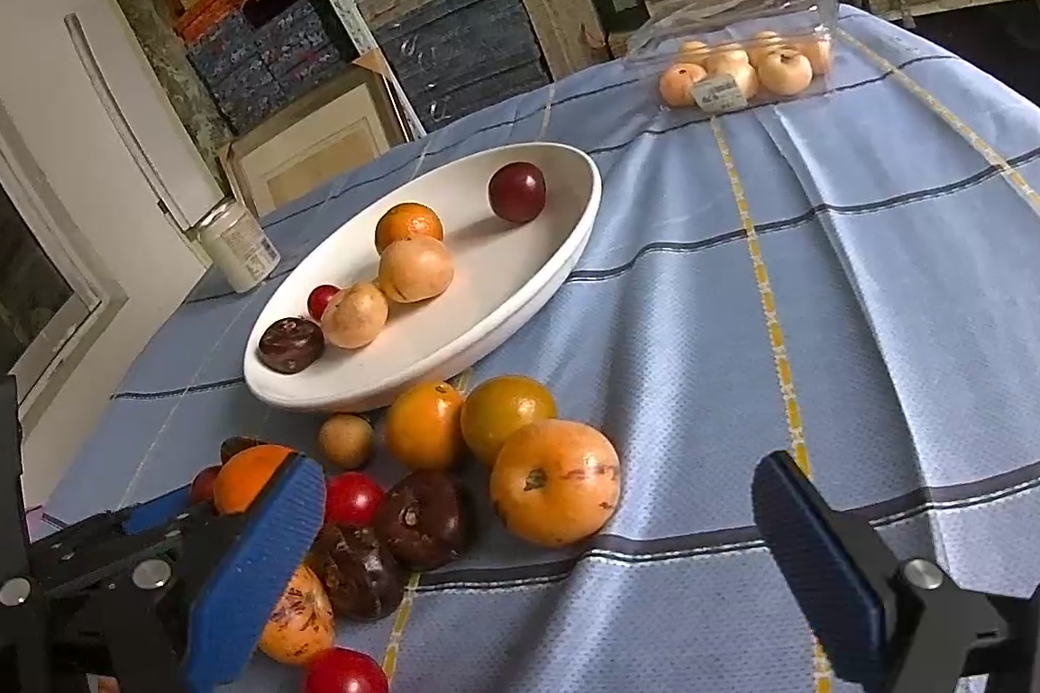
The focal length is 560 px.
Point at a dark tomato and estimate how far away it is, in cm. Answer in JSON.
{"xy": [347, 692], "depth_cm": 13.9}
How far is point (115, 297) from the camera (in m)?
1.21
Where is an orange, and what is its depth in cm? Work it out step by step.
Pixel: (507, 404)
Edge pixels: (465, 440), (540, 384)
Apparent size = √((540 − 465)² + (440 − 384)²) = 94 px
True size ≈ 3.6 cm
Distance = focal length × true size / apparent size = 560 × 3.6 / 94 = 21.4 cm
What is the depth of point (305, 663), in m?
0.15
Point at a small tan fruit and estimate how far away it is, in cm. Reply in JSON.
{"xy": [357, 310], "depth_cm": 30.6}
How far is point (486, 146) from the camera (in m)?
0.54
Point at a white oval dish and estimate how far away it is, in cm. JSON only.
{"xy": [433, 326], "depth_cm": 31.1}
